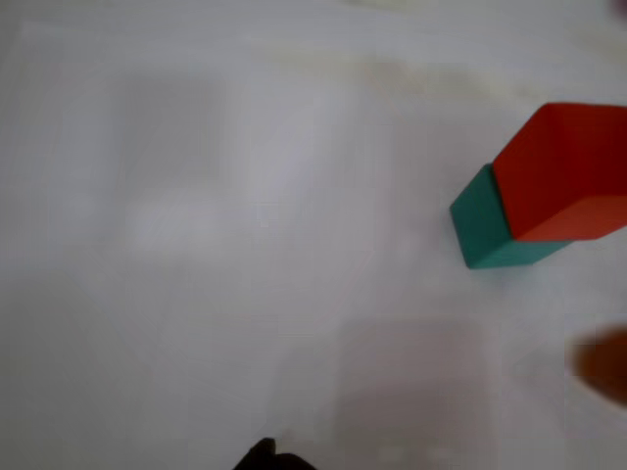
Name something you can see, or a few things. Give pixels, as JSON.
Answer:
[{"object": "black fragment", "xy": [267, 456]}]

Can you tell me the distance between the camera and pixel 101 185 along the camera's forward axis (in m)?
0.148

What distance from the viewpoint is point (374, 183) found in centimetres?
15.3

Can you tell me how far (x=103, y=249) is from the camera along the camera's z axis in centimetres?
14.0

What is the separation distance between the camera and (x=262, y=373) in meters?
0.127
